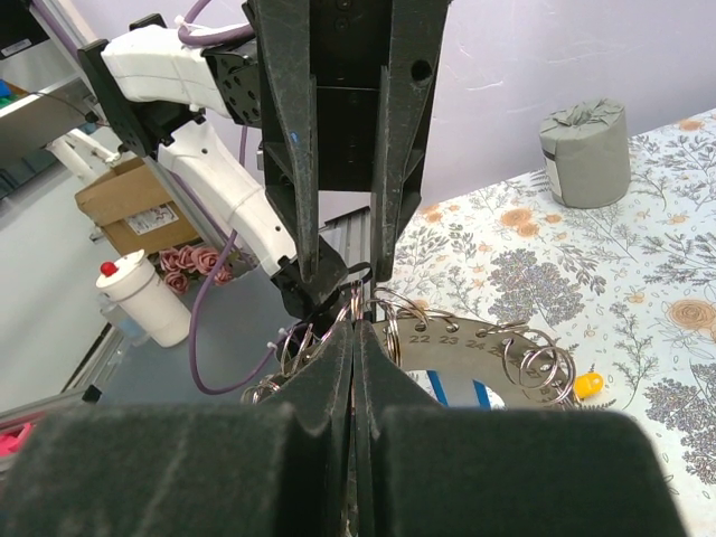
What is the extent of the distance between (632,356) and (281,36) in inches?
16.77

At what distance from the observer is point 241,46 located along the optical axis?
0.311 meters

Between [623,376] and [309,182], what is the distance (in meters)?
0.388

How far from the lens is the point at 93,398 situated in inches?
29.21

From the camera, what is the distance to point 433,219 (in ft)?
2.460

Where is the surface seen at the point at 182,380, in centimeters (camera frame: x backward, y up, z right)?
(-69.0, -17.0, -27.7)

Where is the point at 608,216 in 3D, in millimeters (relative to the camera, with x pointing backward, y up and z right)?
(-582, 76, 333)

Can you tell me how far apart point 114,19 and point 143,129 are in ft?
1.135

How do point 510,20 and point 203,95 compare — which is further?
point 510,20

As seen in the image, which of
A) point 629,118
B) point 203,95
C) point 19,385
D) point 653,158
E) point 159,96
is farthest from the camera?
point 19,385

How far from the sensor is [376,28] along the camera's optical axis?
0.170m

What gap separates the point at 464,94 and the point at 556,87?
14.9 centimetres

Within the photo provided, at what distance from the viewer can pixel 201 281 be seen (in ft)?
3.015

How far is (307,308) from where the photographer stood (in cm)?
53.0

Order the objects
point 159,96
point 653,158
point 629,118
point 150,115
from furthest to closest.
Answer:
1. point 629,118
2. point 653,158
3. point 150,115
4. point 159,96

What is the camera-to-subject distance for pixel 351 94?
0.188m

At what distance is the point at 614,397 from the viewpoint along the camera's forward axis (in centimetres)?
39.6

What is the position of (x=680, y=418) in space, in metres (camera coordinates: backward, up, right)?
(-0.361, -0.121, 0.268)

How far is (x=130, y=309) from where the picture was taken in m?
0.721

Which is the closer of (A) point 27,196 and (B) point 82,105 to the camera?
(B) point 82,105

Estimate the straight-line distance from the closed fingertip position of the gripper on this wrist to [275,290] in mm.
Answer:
651

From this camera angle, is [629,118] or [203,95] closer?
[203,95]

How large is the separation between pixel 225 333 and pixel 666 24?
0.845 m

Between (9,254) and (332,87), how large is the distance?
2.688 m

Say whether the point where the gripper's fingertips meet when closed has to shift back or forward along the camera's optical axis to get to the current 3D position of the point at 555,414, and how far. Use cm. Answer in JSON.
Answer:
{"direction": "back", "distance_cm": 11.7}

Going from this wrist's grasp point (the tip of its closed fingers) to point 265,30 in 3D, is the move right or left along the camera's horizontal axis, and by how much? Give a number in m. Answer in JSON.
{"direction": "left", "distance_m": 0.032}

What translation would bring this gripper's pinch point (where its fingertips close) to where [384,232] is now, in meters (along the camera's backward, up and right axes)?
(-0.005, 0.034, 0.010)
